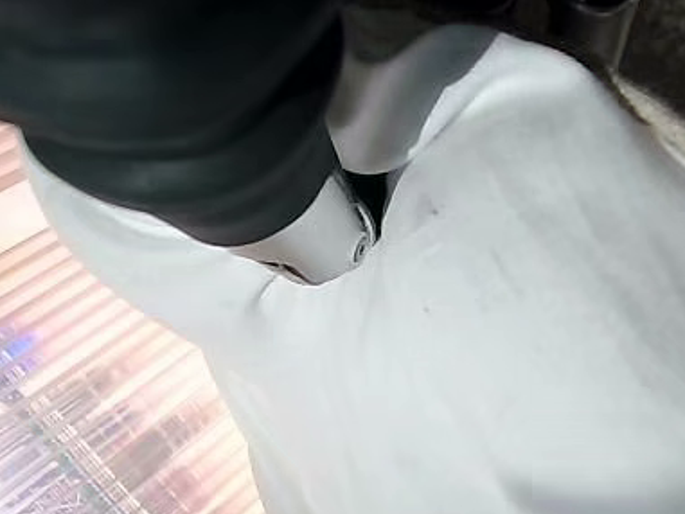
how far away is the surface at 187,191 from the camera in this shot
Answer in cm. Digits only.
7.3
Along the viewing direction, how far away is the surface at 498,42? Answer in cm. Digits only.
8.4
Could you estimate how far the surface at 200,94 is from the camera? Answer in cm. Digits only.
6.5
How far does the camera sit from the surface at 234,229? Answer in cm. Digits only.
8.1
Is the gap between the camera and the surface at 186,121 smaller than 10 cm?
Yes
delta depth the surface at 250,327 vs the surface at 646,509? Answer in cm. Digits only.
4.5
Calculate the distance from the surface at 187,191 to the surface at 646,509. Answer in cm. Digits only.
8.1
